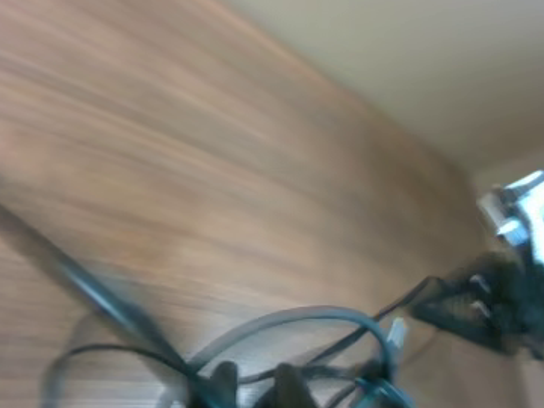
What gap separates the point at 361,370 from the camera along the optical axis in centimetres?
57.6

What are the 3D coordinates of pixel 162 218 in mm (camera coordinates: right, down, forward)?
(-99, 13, 442)

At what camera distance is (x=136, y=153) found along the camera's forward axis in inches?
17.59

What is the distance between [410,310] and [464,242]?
0.590 m

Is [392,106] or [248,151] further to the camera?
[392,106]

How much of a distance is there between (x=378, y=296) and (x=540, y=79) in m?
0.482

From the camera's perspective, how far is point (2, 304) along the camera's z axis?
0.320 meters

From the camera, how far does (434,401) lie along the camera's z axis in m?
0.669

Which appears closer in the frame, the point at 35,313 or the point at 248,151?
the point at 35,313

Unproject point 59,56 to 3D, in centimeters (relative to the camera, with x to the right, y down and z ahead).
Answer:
(-18.5, -12.9, 42.4)

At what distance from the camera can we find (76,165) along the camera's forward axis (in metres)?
0.398

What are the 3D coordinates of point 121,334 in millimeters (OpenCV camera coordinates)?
(-116, 101, 374)

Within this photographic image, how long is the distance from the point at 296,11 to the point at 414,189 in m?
0.376

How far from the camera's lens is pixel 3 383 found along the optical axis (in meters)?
0.303

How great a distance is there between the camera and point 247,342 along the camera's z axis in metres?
0.462

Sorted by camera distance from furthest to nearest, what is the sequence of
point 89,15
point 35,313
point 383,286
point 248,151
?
1. point 383,286
2. point 248,151
3. point 89,15
4. point 35,313

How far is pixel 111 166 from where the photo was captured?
42.2 centimetres

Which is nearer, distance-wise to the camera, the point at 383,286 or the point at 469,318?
the point at 469,318

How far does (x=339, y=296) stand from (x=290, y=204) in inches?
4.97

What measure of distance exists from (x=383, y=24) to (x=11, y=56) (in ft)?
1.628

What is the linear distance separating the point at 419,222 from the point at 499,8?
0.342 metres

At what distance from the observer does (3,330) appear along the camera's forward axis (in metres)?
0.314

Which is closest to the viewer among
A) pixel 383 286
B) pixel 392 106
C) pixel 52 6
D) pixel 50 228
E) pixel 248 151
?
pixel 50 228
